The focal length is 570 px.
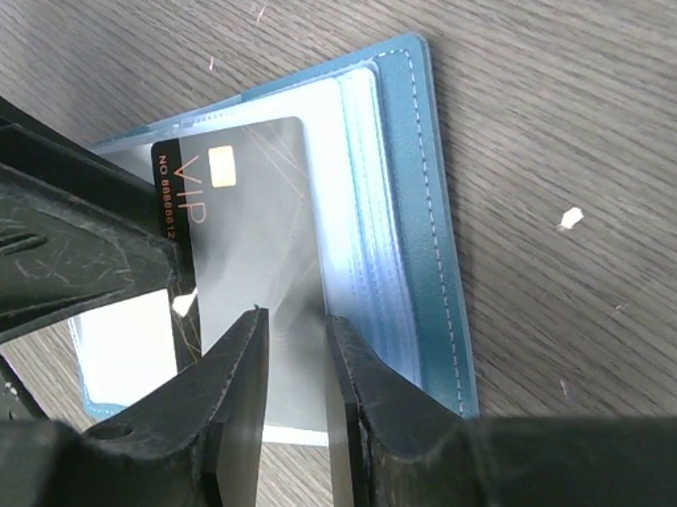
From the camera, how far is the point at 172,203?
168 millimetres

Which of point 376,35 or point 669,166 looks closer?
point 669,166

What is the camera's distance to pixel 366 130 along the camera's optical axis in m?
0.141

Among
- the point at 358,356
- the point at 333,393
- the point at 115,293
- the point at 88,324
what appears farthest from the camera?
the point at 88,324

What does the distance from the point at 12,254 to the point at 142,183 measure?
0.043 metres

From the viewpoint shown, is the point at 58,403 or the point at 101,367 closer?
the point at 101,367

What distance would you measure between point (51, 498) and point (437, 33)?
131mm

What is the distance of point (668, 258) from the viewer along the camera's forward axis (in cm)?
11.8

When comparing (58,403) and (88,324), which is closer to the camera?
(88,324)

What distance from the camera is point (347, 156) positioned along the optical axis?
14.4cm

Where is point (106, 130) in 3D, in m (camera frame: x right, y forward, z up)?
(-0.086, 0.206, 0.045)

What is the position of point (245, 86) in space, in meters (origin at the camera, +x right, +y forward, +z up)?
(-0.028, 0.171, 0.050)

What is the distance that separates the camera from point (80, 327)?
0.699 ft

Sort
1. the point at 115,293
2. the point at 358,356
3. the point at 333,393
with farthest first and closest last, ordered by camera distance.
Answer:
1. the point at 115,293
2. the point at 333,393
3. the point at 358,356

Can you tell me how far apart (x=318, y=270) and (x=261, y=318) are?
0.82 inches

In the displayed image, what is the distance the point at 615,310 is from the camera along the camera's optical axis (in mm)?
124

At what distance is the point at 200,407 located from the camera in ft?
0.274

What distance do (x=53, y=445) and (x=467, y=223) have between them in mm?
116

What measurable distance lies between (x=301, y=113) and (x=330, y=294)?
4.8cm

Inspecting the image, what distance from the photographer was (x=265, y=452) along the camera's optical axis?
179 millimetres

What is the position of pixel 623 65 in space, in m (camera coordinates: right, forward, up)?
(0.057, 0.119, 0.038)

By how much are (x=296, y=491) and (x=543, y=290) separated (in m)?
0.098

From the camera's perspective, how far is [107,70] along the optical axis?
0.203 meters
